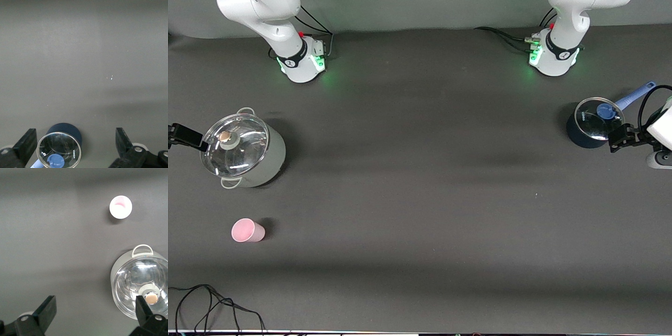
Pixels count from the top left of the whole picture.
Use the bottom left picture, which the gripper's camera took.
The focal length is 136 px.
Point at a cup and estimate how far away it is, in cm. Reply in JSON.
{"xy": [120, 207], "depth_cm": 53.8}
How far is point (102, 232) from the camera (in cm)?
56.4
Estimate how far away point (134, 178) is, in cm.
52.1
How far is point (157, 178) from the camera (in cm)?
51.7
